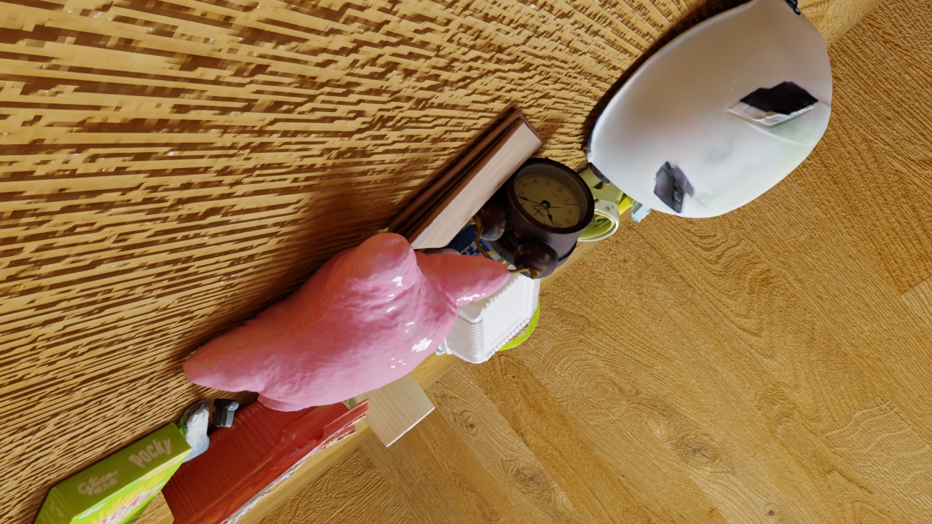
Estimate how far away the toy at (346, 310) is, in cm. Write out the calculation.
Edge pixels: (185, 375), (508, 271)
Physical size ~ 21.2 cm
Size in the image = sqrt((508 - 185)**2 + (375 - 271)**2) = 339 px
Focal length ~ 670 px
Depth = focal length * physical size / size in the image = 670 * 21.2 / 339 = 41.9 cm
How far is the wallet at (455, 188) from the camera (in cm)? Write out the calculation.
Edge pixels: (409, 242), (531, 126)
Physical size ~ 11.4 cm
Size in the image = sqrt((531 - 409)**2 + (242 - 126)**2) = 168 px
Depth = focal length * physical size / size in the image = 670 * 11.4 / 168 = 45.5 cm
